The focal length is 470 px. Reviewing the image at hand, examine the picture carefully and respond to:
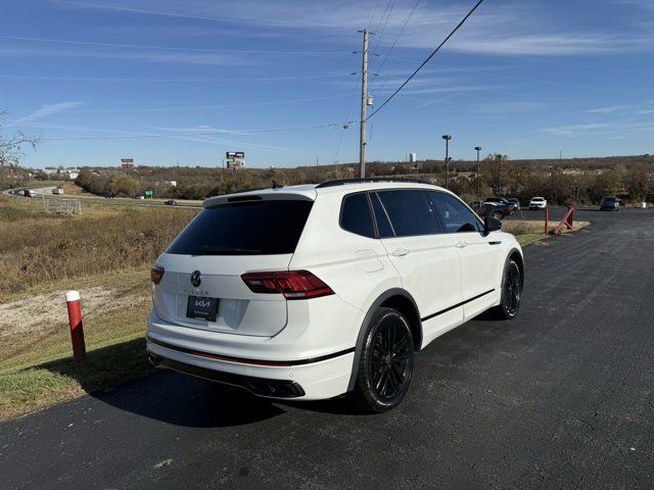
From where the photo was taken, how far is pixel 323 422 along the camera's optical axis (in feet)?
11.9

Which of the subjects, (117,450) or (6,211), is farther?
(6,211)

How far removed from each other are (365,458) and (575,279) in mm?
7933

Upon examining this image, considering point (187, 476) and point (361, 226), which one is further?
point (361, 226)

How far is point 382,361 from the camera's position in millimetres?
3670

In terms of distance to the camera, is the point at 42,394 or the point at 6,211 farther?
the point at 6,211

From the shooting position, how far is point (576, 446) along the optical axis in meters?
3.15

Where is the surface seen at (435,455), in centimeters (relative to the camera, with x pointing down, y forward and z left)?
(138, 309, -71)

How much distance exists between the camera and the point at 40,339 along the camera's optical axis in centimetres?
975

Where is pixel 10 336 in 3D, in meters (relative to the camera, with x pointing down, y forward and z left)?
(2.00, 10.32, 6.91)

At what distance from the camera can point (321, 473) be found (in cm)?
295

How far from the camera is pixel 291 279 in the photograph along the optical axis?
3068mm

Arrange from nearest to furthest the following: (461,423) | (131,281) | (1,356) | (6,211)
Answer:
1. (461,423)
2. (1,356)
3. (131,281)
4. (6,211)

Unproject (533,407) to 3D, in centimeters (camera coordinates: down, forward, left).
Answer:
(129, 374, -164)

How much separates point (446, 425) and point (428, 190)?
7.81ft

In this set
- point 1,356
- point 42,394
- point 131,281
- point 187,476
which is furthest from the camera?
point 131,281

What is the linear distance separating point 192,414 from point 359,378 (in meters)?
1.44

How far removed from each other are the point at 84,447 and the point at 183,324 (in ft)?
3.59

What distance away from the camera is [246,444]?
333cm

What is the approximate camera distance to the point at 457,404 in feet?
12.6

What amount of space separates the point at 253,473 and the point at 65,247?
2215 centimetres

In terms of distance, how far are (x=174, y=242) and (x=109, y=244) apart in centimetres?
2108

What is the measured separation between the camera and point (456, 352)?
5102mm
